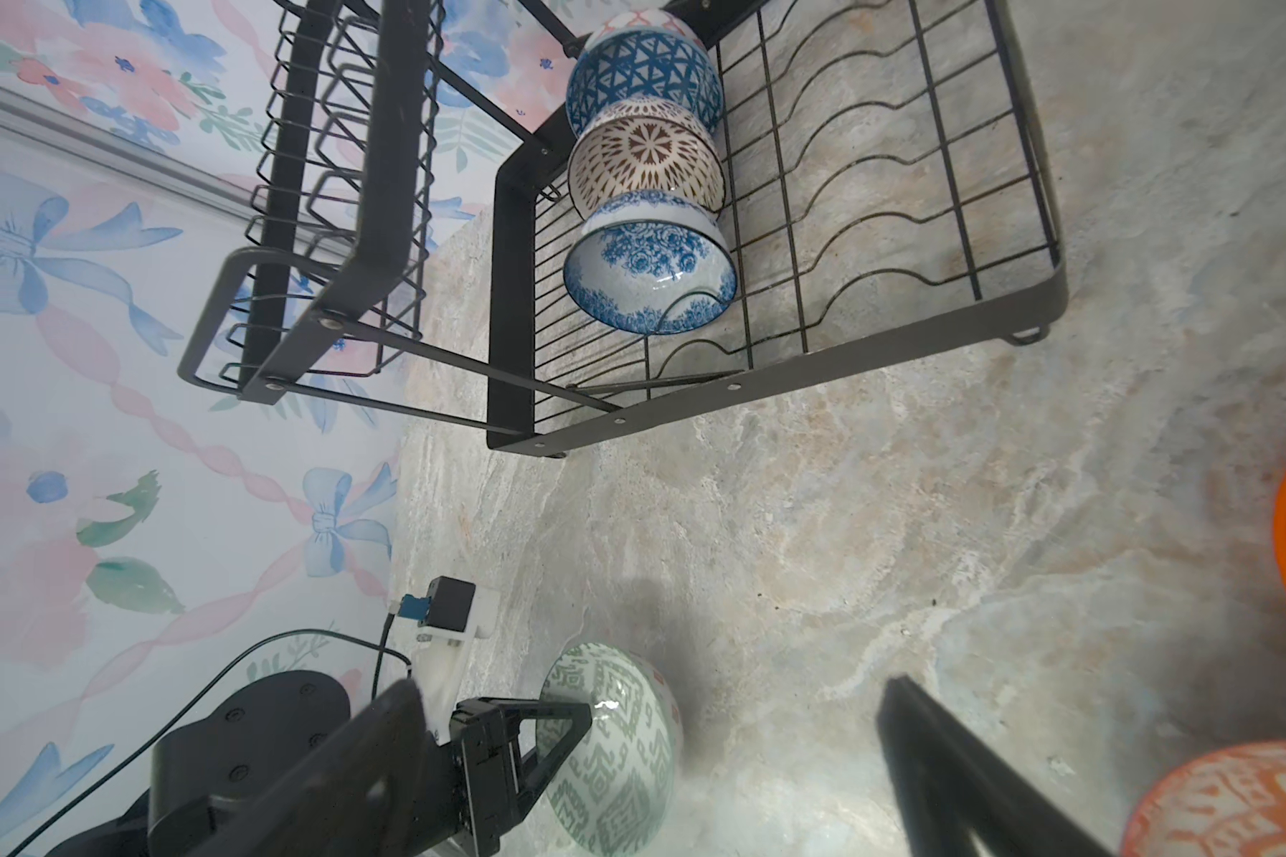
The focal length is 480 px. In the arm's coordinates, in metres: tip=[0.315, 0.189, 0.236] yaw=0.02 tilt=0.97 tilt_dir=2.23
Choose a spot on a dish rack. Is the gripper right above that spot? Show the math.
Dish rack: at (891, 225)
Spot straight below the gripper: (917, 614)
Offset right in the picture ≈ 0.019 m (as if seen from straight overhead; perspective puts the point's pixel left of the landing spot)
Offset up in the picture ≈ 0.203 m
Picture right, in the arm's axes = (cos(yaw), sin(yaw)) = (cos(0.02), sin(0.02)) = (1.000, 0.020)
Picture up, in the arm's axes = (-sin(yaw), cos(yaw)) = (-0.020, 1.000)
Move = offset right * picture right + offset up * picture up = 0.019 * (1.000, 0.020) + 0.203 * (-0.020, 1.000) = (0.015, 0.203) m
Goal = tip + move = (0.315, 0.189) + (0.015, 0.203) = (0.330, 0.392) m
Length of the move = sqrt(0.015^2 + 0.203^2) = 0.204 m
Lined up (within 0.02 m)? 0.204 >= 0.02, so no
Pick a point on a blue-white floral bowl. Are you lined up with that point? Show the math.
Blue-white floral bowl: at (648, 267)
Spot straight below the gripper: (917, 614)
Offset right in the picture ≈ -0.148 m
Offset up in the picture ≈ 0.235 m
Picture right, in the arm's axes = (cos(yaw), sin(yaw)) = (cos(0.02), sin(0.02)) = (1.000, 0.020)
Picture up, in the arm's axes = (-sin(yaw), cos(yaw)) = (-0.020, 1.000)
Move = offset right * picture right + offset up * picture up = -0.148 * (1.000, 0.020) + 0.235 * (-0.020, 1.000) = (-0.153, 0.232) m
Goal = tip + move = (0.315, 0.189) + (-0.153, 0.232) = (0.162, 0.421) m
Length of the move = sqrt((-0.153)^2 + 0.232^2) = 0.278 m
Lined up (within 0.02 m)? 0.278 >= 0.02, so no
